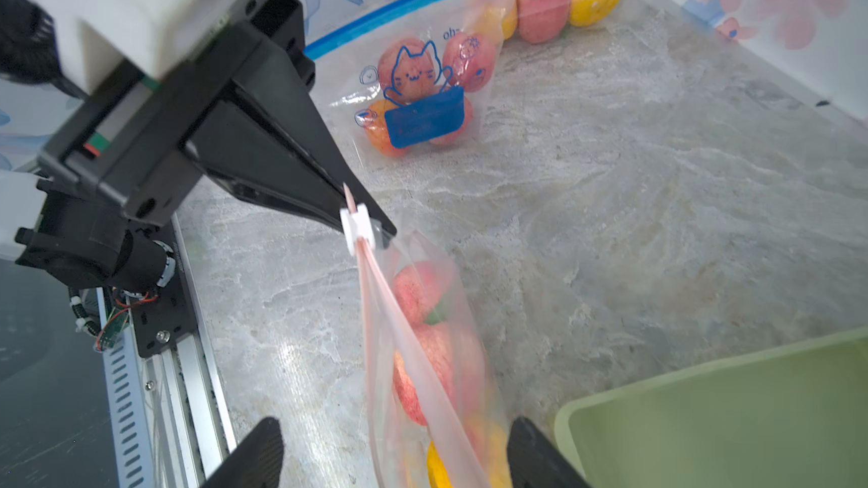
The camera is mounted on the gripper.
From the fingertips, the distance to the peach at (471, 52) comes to 36.0 cm.
